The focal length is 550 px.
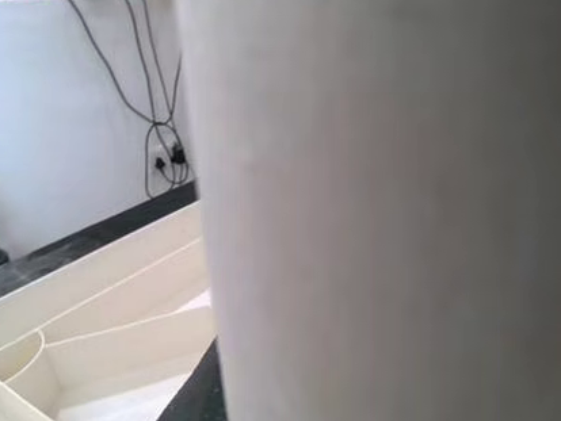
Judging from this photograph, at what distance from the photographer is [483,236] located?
1.74 inches

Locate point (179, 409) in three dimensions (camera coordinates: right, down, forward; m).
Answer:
(-0.013, 0.025, 0.069)

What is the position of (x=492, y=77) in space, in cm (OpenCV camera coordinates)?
(1.6, -1.0, 4.1)

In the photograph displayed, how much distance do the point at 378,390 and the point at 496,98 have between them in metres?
0.029

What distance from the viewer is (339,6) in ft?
0.142

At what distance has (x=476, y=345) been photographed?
1.87 inches

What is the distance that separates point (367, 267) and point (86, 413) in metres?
0.296

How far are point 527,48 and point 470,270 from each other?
0.060 feet

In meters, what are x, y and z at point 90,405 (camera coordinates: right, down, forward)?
(-0.104, 0.108, 0.306)

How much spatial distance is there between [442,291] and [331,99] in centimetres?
1.9

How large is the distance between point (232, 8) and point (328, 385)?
3.6 centimetres

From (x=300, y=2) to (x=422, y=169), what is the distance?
0.017 m

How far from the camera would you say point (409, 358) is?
0.162ft

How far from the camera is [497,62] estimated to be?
0.040 m

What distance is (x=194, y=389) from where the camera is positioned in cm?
7.1

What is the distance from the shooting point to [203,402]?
6.9 cm

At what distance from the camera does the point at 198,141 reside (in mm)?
59

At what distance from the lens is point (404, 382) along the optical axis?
50 mm
